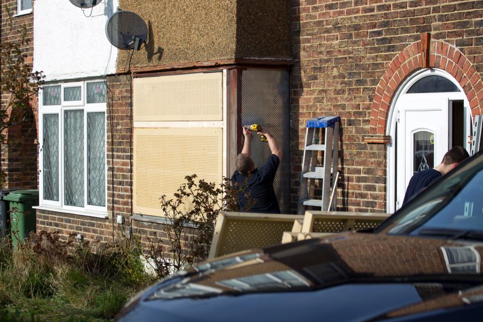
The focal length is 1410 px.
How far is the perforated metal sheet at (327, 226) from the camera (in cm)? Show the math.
Edges: (312, 226), (346, 226)
Physical size ≈ 22.1 cm
Size in pixels = 346 − 312 = 34 px
Depth = focal length × physical size ÷ size in pixels = 1410 × 22.1 ÷ 34 = 916.5 cm
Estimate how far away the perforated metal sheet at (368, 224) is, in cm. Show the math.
Edges: (354, 225), (382, 222)
Physical size ≈ 18.9 cm
Size in pixels = √((382 − 354)² + (225 − 222)²) = 28 px
Depth = focal length × physical size ÷ size in pixels = 1410 × 18.9 ÷ 28 = 951.7 cm
